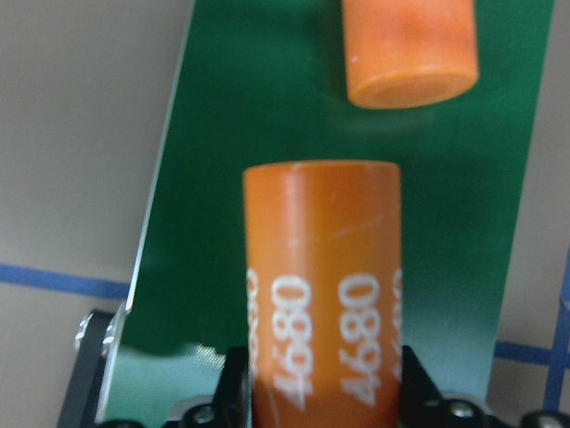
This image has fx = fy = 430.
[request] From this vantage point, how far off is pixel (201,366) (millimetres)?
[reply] Close to 189 mm.
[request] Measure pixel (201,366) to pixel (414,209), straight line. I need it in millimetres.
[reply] Close to 120 mm.
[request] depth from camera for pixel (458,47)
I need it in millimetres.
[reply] 171 mm from the camera.
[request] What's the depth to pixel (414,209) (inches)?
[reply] I'd say 7.9 in.
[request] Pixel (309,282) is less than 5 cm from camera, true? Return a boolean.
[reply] false
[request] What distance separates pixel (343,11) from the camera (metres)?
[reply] Depth: 0.190 m.
